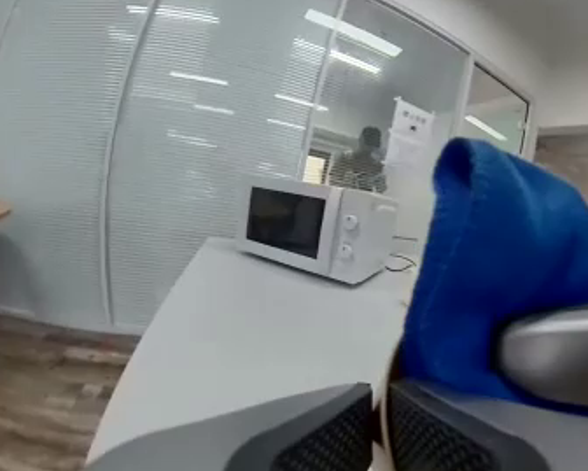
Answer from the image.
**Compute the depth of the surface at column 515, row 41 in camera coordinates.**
1.63 m

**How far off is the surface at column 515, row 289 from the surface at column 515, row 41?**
3.16 m

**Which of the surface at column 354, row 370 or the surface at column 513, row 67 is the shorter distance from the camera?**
the surface at column 354, row 370

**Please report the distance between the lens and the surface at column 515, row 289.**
0.06 m

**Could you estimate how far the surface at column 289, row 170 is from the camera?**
1.57 m

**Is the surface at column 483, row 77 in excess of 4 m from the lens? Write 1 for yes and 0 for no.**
0

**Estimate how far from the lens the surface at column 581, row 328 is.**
0.04 m

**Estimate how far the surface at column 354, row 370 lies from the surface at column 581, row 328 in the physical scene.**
0.33 m

